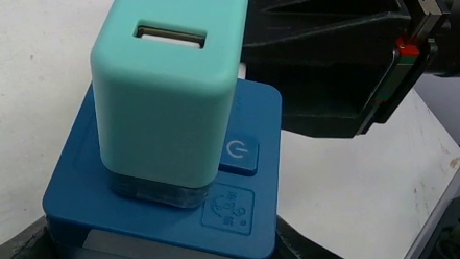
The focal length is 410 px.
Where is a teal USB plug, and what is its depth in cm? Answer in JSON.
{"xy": [165, 56], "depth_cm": 6.9}
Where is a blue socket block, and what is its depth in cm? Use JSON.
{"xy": [191, 258], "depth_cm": 10.2}
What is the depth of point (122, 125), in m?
0.079
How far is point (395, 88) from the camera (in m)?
0.174
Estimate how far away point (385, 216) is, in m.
0.422
